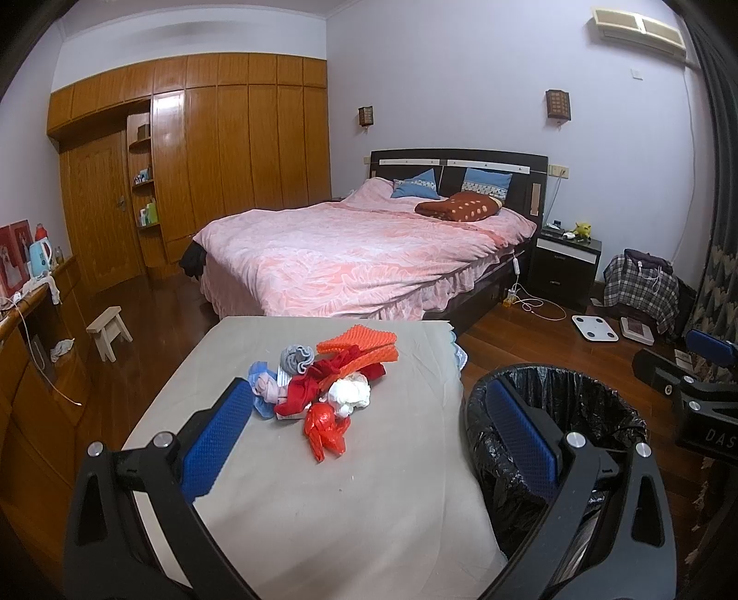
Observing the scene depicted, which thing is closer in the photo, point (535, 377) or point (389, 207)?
point (535, 377)

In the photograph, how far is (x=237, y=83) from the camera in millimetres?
2255

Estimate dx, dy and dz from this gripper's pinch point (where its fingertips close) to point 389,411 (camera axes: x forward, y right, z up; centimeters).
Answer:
(29.2, 2.9, -13.5)

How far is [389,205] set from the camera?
2237 millimetres

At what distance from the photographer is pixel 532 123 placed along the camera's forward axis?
164.7 cm

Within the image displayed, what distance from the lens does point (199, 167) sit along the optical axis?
241.6 cm

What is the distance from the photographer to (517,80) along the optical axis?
154.3 centimetres

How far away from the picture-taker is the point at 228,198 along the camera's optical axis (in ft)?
9.21

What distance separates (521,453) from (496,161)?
2.48m

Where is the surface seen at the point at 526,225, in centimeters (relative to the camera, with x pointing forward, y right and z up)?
(182.9, 115.3, 57.4)

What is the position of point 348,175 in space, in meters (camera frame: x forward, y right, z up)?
(3.414, -0.289, 1.659)

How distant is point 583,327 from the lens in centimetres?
142.6

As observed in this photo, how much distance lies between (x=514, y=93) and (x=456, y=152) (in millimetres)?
807

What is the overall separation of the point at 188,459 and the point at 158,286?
3.20 m

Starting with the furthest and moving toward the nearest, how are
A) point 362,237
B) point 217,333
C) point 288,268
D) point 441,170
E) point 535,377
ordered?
point 441,170 > point 362,237 > point 288,268 > point 217,333 > point 535,377

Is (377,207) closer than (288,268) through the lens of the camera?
No

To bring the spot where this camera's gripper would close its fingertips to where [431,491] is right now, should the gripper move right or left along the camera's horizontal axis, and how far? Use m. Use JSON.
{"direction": "right", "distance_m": 0.076}

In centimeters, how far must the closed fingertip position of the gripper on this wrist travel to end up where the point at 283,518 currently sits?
27.8

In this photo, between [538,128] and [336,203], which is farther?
[336,203]

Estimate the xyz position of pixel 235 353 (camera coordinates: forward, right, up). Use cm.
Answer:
(56.4, -29.6, -10.9)

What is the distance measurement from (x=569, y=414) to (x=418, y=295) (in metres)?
0.74

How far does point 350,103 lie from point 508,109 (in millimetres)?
2044

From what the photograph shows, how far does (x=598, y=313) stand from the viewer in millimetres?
1556

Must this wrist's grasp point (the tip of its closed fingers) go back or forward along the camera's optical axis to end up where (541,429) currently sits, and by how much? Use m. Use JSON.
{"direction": "back", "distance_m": 0.060}

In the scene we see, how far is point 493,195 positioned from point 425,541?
2188 millimetres

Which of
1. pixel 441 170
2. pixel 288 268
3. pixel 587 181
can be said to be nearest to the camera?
pixel 288 268

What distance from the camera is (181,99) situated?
74.91 inches
